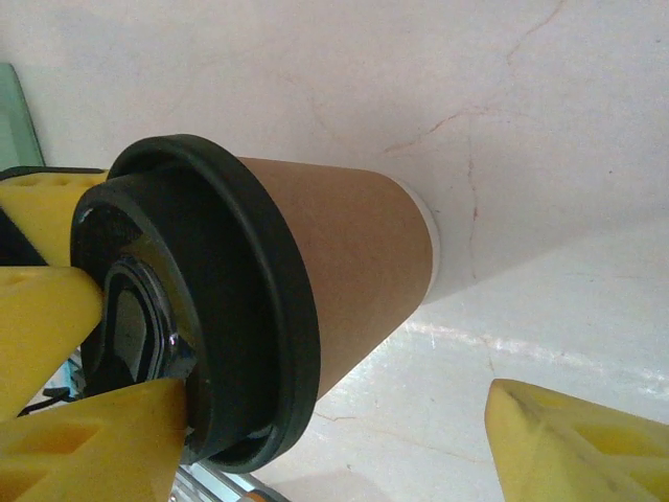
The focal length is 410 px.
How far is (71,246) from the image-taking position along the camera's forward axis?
11.2cm

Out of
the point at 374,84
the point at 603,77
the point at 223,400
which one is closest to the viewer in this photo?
the point at 223,400

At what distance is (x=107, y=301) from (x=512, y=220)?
125mm

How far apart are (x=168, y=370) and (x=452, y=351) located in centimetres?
11.1

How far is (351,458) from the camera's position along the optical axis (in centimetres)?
21.5

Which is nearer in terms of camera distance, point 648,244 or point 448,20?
point 648,244

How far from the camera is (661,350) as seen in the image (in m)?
0.118

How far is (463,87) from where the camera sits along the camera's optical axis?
13.9cm

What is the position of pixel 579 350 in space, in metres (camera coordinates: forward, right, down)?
(0.132, 0.080, 0.032)

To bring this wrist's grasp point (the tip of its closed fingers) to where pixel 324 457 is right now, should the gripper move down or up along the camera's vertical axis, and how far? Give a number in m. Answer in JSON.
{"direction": "down", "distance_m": 0.082}

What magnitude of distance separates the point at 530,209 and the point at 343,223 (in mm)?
68

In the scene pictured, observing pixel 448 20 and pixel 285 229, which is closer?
pixel 285 229

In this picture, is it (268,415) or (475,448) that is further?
(475,448)

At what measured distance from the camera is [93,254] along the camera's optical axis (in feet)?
0.352

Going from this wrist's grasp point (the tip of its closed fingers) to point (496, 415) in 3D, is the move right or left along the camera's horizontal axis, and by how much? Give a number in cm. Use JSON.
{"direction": "right", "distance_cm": 3.5}

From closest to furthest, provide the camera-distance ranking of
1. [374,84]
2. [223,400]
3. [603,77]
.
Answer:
[223,400], [603,77], [374,84]

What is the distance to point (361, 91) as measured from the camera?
16.6cm

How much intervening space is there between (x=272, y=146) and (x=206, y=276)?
0.464ft

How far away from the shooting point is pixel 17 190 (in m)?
0.150

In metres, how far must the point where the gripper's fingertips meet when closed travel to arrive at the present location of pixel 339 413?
0.131

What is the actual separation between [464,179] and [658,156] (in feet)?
0.178

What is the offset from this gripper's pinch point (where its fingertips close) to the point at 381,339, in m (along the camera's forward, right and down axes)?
(0.034, 0.014, -0.006)

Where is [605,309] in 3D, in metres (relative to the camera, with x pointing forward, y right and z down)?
(0.124, 0.084, 0.018)

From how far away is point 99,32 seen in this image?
0.303 metres

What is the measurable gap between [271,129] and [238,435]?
15.5 centimetres

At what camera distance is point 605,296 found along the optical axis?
124 millimetres

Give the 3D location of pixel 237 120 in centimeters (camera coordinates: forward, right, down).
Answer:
(22.0, -5.1, -7.0)
